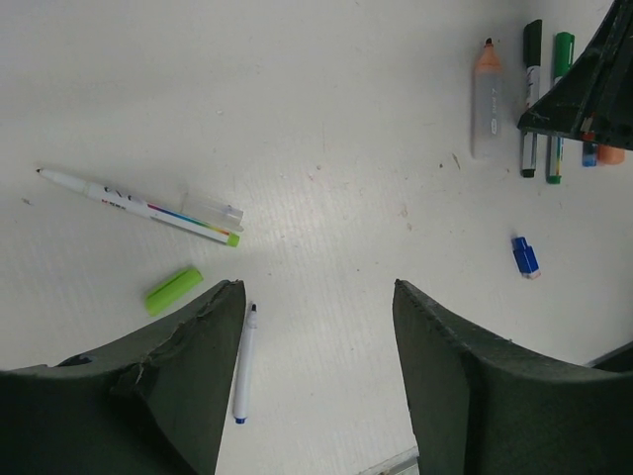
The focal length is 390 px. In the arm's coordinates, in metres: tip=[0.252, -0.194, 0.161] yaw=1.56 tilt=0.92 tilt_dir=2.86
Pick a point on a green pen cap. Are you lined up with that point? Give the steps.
Green pen cap: pixel (181, 282)
Spot straight below the gripper: (253, 264)
Offset right in the picture ≈ -0.050 m
Offset up in the picture ≈ -0.011 m
Picture right, in the arm's axes = (cos(yaw), sin(yaw)) = (cos(1.56), sin(1.56)) = (0.011, 1.000)
Picture up, in the arm's axes = (-sin(yaw), cos(yaw)) = (-1.000, 0.011)
Move = offset right × picture right + offset up × picture up = -0.050 × (0.011, 1.000) + (-0.011) × (-1.000, 0.011) = (0.010, -0.050) m
Goal = tip + move = (0.252, -0.194) + (0.010, -0.050) = (0.262, -0.244) m
Distance to move = √(0.010² + (-0.050)²) = 0.051 m
Lined up (within 0.02 m)? 0.051 ≥ 0.02, so no
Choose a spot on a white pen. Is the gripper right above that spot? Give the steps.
White pen: pixel (244, 365)
Spot straight below the gripper: (253, 264)
Offset right in the picture ≈ -0.006 m
Offset up in the picture ≈ -0.073 m
Picture right, in the arm's axes = (cos(yaw), sin(yaw)) = (cos(1.56), sin(1.56)) = (0.011, 1.000)
Picture up, in the arm's axes = (-sin(yaw), cos(yaw)) = (-1.000, 0.011)
Move = offset right × picture right + offset up × picture up = -0.006 × (0.011, 1.000) + (-0.073) × (-1.000, 0.011) = (0.073, -0.007) m
Goal = tip + move = (0.252, -0.194) + (0.073, -0.007) = (0.325, -0.201) m
Distance to move = √(0.073² + (-0.007)²) = 0.073 m
Lined up (within 0.02 m)? 0.073 ≥ 0.02, so no
